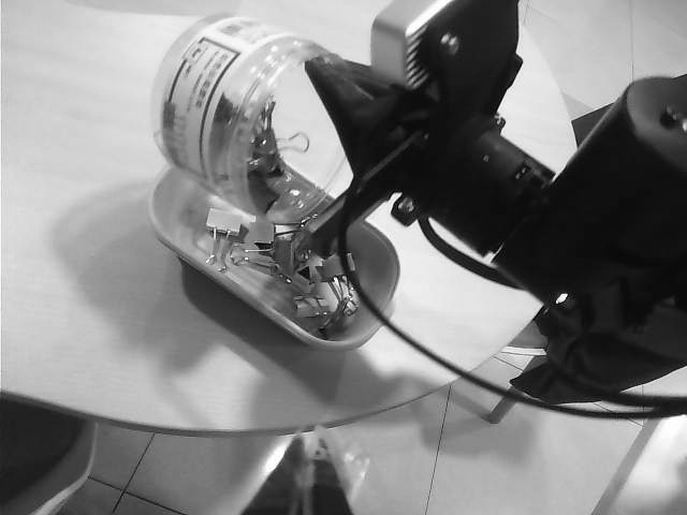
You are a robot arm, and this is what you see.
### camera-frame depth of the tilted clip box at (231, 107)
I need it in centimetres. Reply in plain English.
Roughly 24.4 cm from the viewpoint.

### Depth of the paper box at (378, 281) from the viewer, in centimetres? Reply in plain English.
Estimated at 38.1 cm.

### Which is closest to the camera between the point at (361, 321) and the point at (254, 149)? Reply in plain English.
It looks like the point at (254, 149) is nearer.

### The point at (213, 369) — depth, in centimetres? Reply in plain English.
Looks like 34.0 cm.

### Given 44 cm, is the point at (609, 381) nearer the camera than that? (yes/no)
yes

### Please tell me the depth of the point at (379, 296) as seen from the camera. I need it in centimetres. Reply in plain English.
It's roughly 37.0 cm from the lens.

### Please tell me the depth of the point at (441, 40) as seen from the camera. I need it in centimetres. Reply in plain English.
The camera is 19.7 cm from the point at (441, 40).

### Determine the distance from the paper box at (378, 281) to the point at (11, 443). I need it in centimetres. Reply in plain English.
My estimate is 43.7 cm.

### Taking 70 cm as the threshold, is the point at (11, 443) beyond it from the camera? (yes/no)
no

